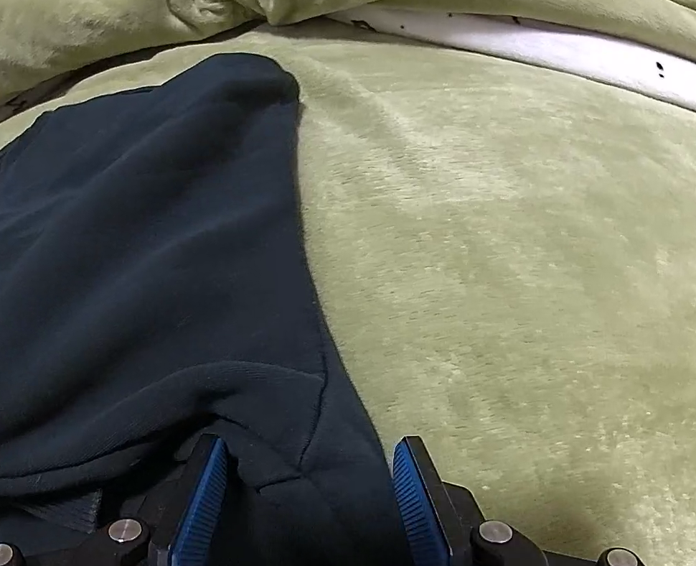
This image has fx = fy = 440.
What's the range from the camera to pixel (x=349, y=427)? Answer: 11.8 cm
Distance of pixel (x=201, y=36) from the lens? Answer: 38.5 cm
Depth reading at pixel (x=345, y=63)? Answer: 30.6 cm
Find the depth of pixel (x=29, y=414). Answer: 11.1 cm
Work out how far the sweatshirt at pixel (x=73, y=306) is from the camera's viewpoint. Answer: 14.0 cm
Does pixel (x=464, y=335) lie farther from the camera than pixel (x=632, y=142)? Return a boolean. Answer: false
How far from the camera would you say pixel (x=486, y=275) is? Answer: 16.2 cm
